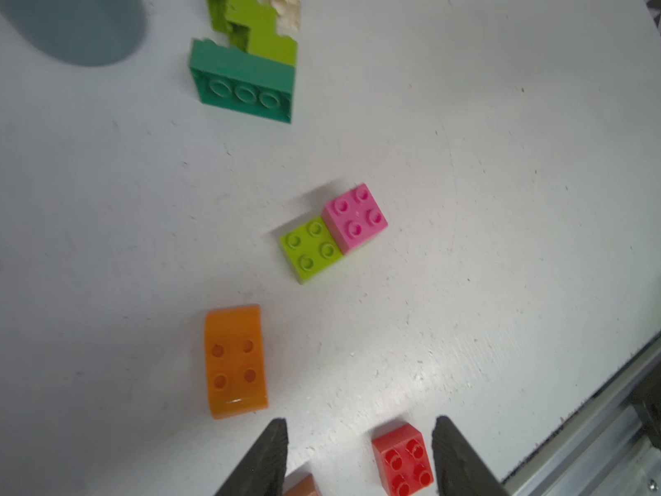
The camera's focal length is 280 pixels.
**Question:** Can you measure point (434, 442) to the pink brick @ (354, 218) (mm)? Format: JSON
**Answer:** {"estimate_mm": 129}

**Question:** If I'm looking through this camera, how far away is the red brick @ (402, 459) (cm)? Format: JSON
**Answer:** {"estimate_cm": 17}

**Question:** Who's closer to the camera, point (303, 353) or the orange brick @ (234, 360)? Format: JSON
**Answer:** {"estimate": "orange brick @ (234, 360)"}

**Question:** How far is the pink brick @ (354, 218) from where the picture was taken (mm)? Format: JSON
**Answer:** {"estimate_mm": 185}

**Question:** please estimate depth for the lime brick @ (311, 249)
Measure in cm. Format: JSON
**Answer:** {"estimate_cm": 19}

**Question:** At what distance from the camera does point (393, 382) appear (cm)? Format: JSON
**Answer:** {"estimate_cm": 20}

